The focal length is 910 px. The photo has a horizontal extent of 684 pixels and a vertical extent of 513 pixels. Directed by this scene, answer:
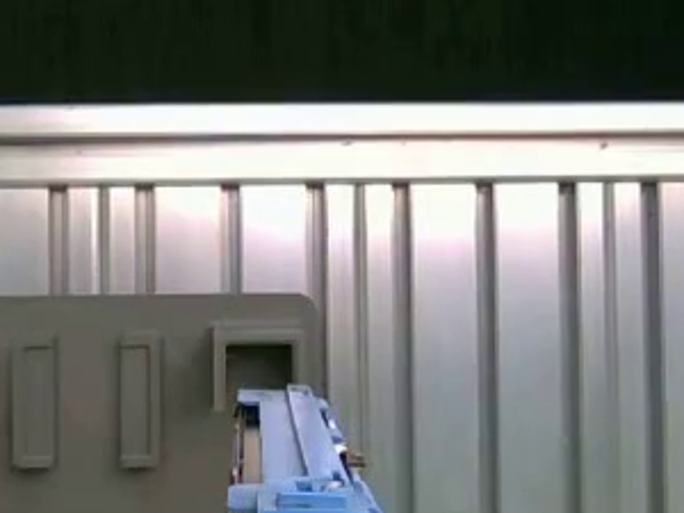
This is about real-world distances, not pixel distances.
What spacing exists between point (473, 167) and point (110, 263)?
175mm

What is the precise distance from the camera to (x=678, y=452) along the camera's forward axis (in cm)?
44.7

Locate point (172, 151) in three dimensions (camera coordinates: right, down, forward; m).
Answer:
(-0.079, -0.048, 0.411)

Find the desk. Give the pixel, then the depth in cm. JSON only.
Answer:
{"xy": [655, 427], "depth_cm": 44.5}

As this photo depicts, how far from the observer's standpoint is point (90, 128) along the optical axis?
40.3 centimetres

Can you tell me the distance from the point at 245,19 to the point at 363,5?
16.4cm

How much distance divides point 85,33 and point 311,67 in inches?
12.20

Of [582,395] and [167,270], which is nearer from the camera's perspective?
[167,270]

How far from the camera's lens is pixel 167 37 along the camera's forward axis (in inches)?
47.35

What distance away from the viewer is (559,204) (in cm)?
44.0

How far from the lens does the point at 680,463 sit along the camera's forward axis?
447 millimetres

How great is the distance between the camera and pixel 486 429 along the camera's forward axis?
43.4 cm

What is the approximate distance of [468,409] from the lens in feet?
1.42

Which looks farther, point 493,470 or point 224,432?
point 493,470

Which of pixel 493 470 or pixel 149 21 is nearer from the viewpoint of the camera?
pixel 493 470

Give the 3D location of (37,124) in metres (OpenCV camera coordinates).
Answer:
(-0.139, -0.060, 0.400)

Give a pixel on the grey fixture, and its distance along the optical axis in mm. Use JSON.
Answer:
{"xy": [90, 445], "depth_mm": 398}

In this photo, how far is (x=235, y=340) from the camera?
38.1 cm

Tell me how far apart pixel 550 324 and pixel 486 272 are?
3.9 centimetres
